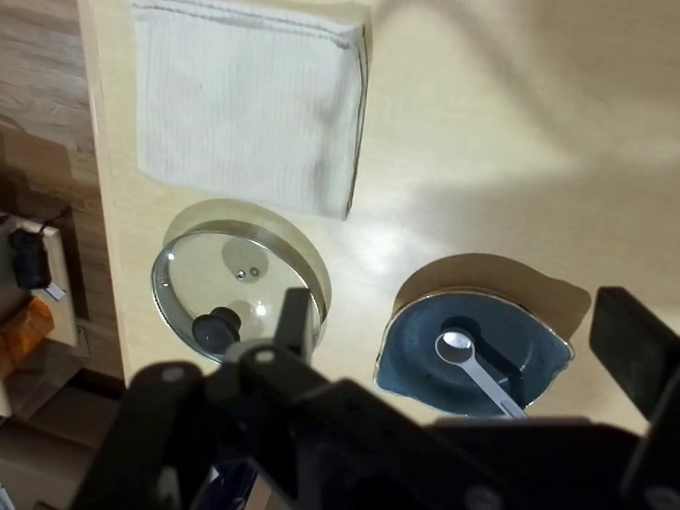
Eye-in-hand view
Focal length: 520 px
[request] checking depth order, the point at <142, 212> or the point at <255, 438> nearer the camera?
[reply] point at <255, 438>
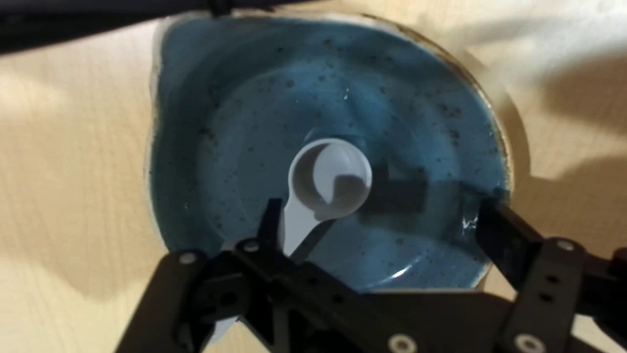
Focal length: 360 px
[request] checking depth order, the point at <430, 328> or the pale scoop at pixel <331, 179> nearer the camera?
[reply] point at <430, 328>
